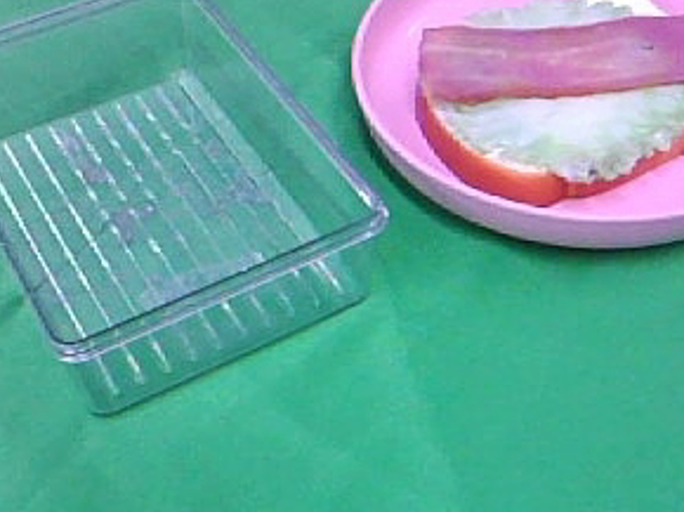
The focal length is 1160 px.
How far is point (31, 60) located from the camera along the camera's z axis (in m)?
0.531

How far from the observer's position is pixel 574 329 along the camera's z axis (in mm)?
458

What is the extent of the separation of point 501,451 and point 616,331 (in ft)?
0.245

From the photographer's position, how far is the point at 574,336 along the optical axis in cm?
45.5

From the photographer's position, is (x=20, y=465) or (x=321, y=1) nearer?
(x=20, y=465)

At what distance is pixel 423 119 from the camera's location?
0.528 metres

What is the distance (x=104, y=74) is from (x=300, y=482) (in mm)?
240

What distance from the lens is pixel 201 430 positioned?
428mm

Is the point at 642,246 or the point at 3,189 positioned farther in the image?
the point at 3,189

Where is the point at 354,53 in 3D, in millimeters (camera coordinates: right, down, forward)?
(6, -91, 528)

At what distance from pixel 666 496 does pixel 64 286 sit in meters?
0.249

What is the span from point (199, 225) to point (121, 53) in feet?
0.347

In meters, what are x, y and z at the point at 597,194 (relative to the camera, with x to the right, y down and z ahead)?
(0.108, -0.026, 0.497)

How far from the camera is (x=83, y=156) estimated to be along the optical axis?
533mm

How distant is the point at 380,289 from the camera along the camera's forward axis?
474 mm

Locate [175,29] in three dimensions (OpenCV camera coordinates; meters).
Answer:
(-0.079, -0.107, 0.558)

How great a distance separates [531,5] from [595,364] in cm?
19.3

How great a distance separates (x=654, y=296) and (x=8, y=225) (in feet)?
0.898

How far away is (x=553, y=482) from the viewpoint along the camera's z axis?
1.346ft

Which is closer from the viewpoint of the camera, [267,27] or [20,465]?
[20,465]

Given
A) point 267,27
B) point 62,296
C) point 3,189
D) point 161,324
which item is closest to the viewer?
point 161,324

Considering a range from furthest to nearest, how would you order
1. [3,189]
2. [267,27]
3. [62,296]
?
[267,27], [3,189], [62,296]

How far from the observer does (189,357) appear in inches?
17.18
